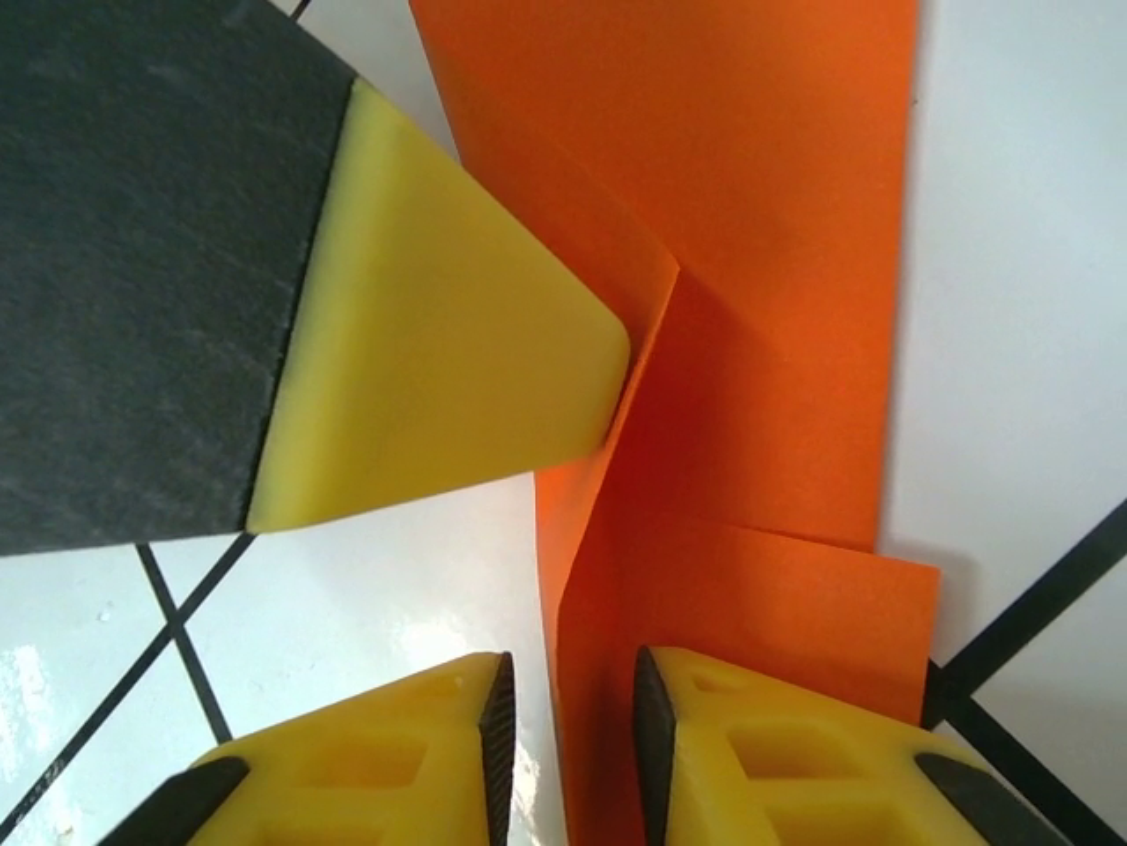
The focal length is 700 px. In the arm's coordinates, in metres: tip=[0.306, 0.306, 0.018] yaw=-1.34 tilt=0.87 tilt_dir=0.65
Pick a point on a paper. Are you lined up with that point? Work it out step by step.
Paper: at (775, 265)
Going straight down, the gripper lands at: (579, 687)
Gap right in the picture ≈ 0.031 m
Gap up in the picture ≈ 0.056 m
Picture right, in the arm's axes = (cos(yaw), sin(yaw)) = (cos(-1.34), sin(-1.34)) = (0.229, -0.973)
Picture up, in the arm's axes = (-sin(yaw), cos(yaw)) = (0.973, 0.229)
Move = gap right · picture right + gap up · picture up = 0.031 · (0.229, -0.973) + 0.056 · (0.973, 0.229) = (0.062, -0.017) m
Goal = tip + move = (0.306, 0.306) + (0.062, -0.017) = (0.368, 0.289) m
Distance to move = √(0.062² + (-0.017)²) = 0.064 m
Lined up (within 0.02 m)? 0.064 ≥ 0.02, so no
